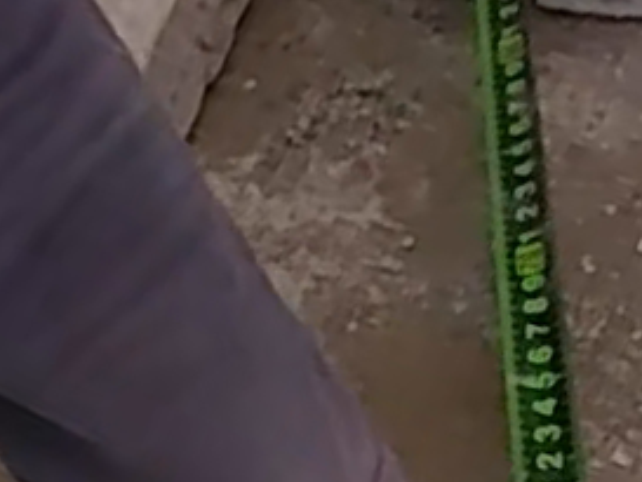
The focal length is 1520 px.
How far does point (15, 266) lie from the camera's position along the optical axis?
0.310 meters

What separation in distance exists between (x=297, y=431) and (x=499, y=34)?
309 mm

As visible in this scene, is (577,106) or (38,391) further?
(577,106)

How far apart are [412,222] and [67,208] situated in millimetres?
314

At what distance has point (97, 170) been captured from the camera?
313 millimetres

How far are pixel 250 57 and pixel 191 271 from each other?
0.396 m

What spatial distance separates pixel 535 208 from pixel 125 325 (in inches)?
10.06

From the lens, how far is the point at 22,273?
0.310m

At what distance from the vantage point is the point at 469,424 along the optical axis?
54.4 cm

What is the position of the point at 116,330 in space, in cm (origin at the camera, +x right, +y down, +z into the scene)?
(-4.1, 1.8, 31.4)

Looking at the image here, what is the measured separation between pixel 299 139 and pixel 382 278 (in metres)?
0.092

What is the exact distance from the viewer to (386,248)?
0.607 metres

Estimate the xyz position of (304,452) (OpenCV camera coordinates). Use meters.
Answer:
(-0.003, 0.045, 0.323)

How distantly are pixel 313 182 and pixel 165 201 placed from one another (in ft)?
1.068

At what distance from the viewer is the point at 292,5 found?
0.718 meters

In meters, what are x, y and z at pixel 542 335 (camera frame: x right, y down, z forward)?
(0.074, 0.032, 0.509)

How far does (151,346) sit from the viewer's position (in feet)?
1.035

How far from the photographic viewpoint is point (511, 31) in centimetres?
59.0

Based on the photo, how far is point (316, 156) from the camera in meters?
0.652
